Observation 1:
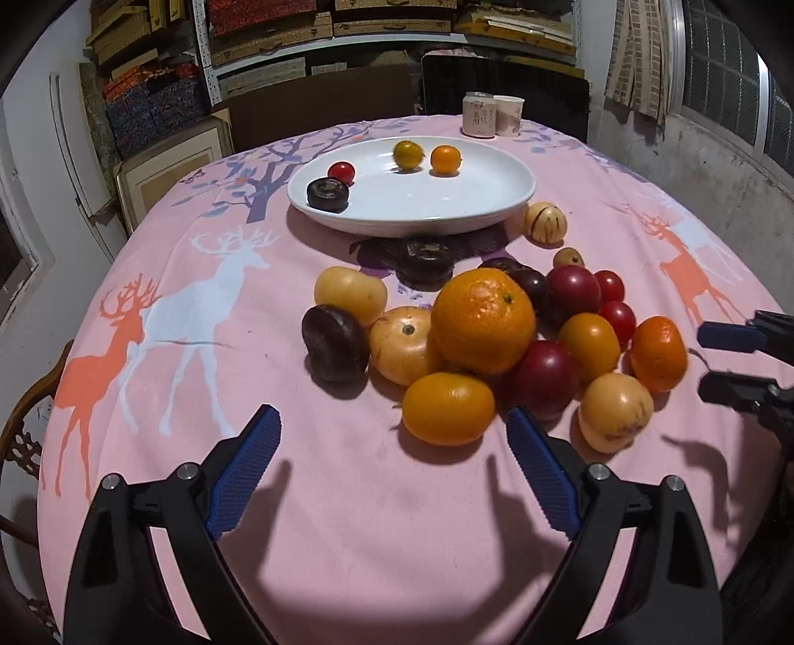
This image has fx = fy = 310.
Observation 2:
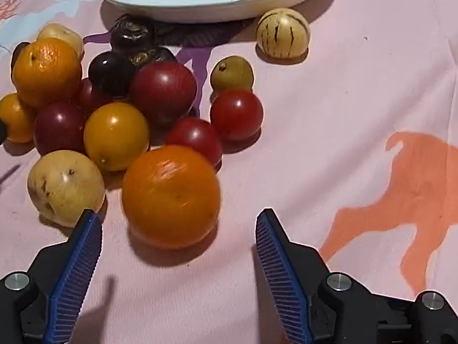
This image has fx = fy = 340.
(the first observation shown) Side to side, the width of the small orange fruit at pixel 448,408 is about 41 millimeters.
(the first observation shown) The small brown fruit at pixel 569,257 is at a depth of 192 millimeters.
